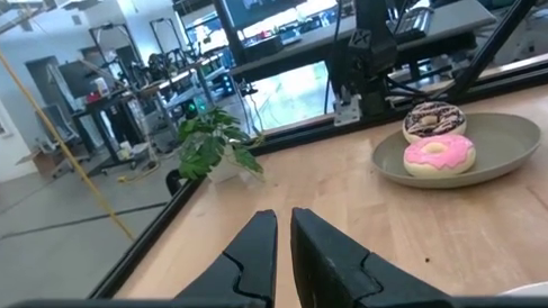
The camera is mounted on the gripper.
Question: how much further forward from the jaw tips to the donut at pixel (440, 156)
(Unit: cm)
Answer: The approach-axis offset between the TCP and the donut at pixel (440, 156) is 30.6 centimeters.

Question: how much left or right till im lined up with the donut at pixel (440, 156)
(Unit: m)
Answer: I need to move sideways to line up with the donut at pixel (440, 156), and the move is 0.220 meters to the right.

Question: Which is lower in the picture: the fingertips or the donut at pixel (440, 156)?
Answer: In the picture, the fingertips appear lower than the donut at pixel (440, 156).

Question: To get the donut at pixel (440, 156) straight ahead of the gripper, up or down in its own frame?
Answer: To aim directly at the donut at pixel (440, 156), the end effector must shift, in its own frame, down.

